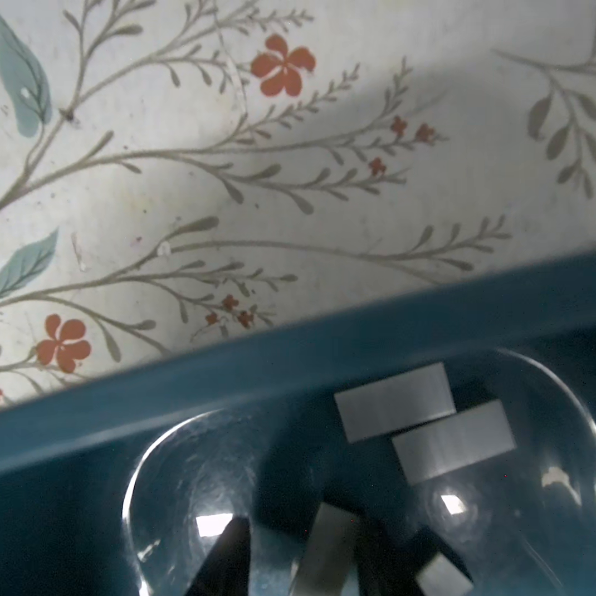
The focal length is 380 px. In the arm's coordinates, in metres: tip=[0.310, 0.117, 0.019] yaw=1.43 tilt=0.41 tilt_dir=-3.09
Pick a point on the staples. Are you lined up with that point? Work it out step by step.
Staples: at (395, 402)
Going straight down, the gripper lands at: (302, 527)
Gap right in the picture ≈ 0.023 m
Gap up in the picture ≈ 0.033 m
Picture right, in the arm's axes = (cos(yaw), sin(yaw)) = (cos(1.43), sin(1.43)) = (0.140, 0.990)
Picture up, in the arm's axes = (-sin(yaw), cos(yaw)) = (-0.990, 0.140)
Move = gap right · picture right + gap up · picture up = 0.023 · (0.140, 0.990) + 0.033 · (-0.990, 0.140) = (-0.029, 0.027) m
Goal = tip + move = (0.310, 0.117) + (-0.029, 0.027) = (0.281, 0.144) m
Distance to move = √((-0.029)² + 0.027²) = 0.040 m
Lined up (within 0.02 m)? 0.040 ≥ 0.02, so no
